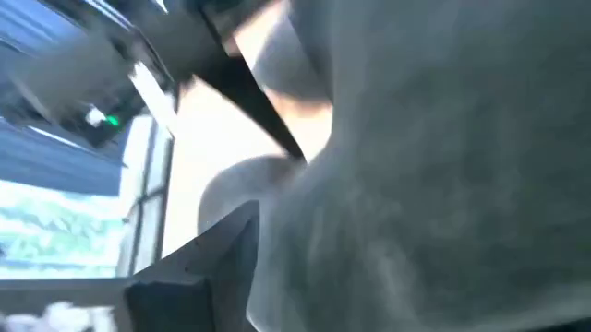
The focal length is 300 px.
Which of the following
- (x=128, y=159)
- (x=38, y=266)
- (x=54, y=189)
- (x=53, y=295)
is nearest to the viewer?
(x=53, y=295)

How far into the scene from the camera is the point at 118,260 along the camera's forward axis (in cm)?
218.3

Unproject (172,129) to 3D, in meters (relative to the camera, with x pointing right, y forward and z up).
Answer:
(-0.178, 0.441, 0.054)

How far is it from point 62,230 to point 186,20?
245.4 centimetres

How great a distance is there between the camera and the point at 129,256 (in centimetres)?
216.6

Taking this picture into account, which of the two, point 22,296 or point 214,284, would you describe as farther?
point 214,284

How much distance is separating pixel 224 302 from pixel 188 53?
10.9cm

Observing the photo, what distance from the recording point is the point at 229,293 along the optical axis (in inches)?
2.86

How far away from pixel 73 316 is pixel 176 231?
32.7 centimetres

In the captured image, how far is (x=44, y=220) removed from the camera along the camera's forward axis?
1.953 metres

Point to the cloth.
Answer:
[434, 184]

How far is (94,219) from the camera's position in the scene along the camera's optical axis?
2216 mm

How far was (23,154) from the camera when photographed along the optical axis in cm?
212.5

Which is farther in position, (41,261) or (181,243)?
(41,261)

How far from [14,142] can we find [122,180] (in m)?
0.762

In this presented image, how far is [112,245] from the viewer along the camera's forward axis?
2.204 m

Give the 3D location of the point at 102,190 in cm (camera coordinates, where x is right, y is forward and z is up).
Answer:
(-155.2, 242.7, -19.5)

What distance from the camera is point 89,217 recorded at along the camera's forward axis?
2.189 metres
